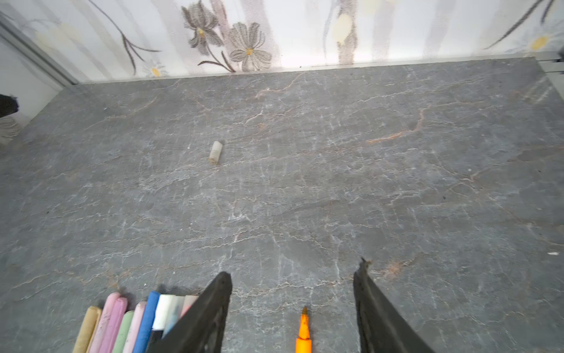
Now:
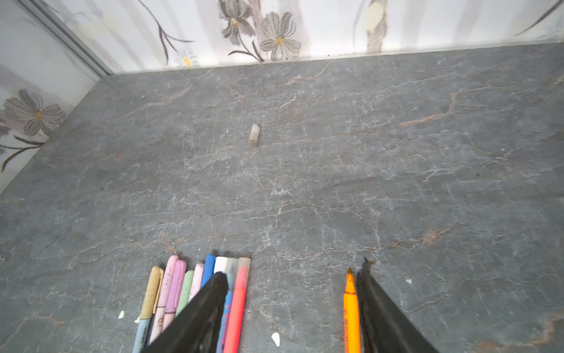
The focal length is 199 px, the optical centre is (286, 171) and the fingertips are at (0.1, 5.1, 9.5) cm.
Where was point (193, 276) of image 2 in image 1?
[132, 319]
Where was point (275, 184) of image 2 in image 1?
[234, 207]
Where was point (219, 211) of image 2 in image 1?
[171, 238]
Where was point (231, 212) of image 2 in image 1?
[183, 240]
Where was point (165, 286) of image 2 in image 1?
[99, 331]
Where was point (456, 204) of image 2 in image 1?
[420, 230]
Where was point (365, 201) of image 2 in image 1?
[326, 227]
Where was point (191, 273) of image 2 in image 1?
[131, 315]
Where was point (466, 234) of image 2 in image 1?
[429, 266]
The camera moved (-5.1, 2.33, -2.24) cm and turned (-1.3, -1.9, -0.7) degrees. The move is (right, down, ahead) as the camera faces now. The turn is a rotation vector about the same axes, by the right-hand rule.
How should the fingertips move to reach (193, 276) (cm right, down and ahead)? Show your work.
In image 1: (132, 319)
Lens distortion: small
With the camera's turn undone = (132, 319) rotated by (1.3, 1.9, 0.7) degrees = (143, 307)
Parallax in x = 143 - 193 = -50 px
Pixels from centre = 143 - 286 = -143 px
Depth = (focal length * move right - pixels from centre * move ahead) / parallax = (199 * (-5.1) - (-143) * (-2.24)) / (-50) = (-1014.9 - 320.32) / (-50) = -1335.22 / (-50) = 26.7 cm
Right of the camera ~ -12.4 cm
Down from the camera ~ 13.1 cm
From the fingertips = (right, down, depth) - fingertips = (-12.4, 13.1, 26.7) - (0.1, 5.1, 9.5) = (-12.5, 8.0, 17.2) cm
Would the fingertips close on that exact spot? no
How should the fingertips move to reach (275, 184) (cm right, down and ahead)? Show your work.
In image 1: (234, 207)
Lens distortion: small
With the camera's turn undone = (234, 207) rotated by (1.3, 1.9, 0.7) degrees = (241, 201)
Parallax in x = 241 - 275 = -34 px
Pixels from centre = 241 - 286 = -45 px
Depth = (focal length * move right - pixels from centre * move ahead) / parallax = (199 * (-5.1) - (-45) * (-2.24)) / (-34) = (-1014.9 - 100.8) / (-34) = -1115.7 / (-34) = 32.8 cm
Right of the camera ~ -1.7 cm
Down from the camera ~ 1.9 cm
From the fingertips = (right, down, depth) - fingertips = (-1.7, 1.9, 32.8) - (0.1, 5.1, 9.5) = (-1.8, -3.2, 23.3) cm
Would the fingertips close on that exact spot? no
